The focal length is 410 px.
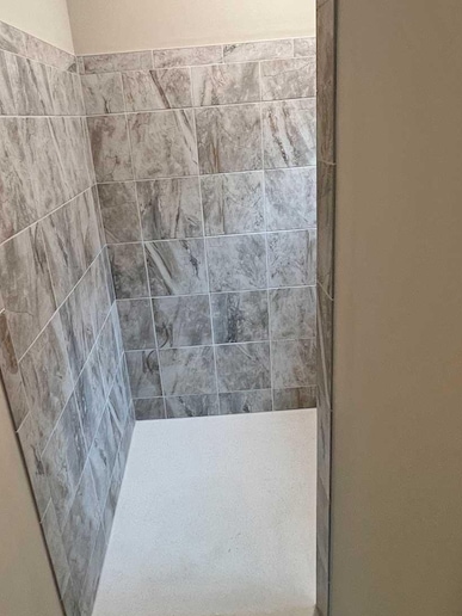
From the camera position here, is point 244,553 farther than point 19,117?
Yes

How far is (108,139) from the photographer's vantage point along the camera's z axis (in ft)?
5.21

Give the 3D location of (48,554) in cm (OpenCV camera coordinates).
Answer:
(-46, 60, 111)

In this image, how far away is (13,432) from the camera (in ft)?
3.06

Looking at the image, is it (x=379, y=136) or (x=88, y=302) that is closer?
(x=379, y=136)

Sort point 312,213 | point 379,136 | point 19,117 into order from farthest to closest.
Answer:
point 312,213 → point 19,117 → point 379,136

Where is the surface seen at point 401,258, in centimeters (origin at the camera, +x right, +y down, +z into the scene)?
(22, -7, 55)

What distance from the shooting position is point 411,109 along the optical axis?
1.54 ft

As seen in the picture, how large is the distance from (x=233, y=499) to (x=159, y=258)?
40.5 inches

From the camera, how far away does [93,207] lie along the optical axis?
1.63 metres

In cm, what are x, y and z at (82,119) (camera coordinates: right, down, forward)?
(-60, -77, 152)

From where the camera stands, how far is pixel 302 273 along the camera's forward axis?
1.88m

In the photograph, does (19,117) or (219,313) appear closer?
(19,117)

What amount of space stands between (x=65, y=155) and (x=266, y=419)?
155 cm

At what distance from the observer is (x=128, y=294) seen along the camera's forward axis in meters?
1.88

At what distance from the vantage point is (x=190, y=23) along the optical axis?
1448mm

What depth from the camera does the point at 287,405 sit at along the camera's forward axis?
7.20ft

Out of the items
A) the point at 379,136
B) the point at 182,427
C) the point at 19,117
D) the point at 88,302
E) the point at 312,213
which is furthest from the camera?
the point at 182,427

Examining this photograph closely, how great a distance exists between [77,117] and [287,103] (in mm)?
845

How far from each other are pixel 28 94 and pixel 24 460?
0.94 meters

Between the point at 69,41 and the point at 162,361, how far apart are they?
4.78 ft

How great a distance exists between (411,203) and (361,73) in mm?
244

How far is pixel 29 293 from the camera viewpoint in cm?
100
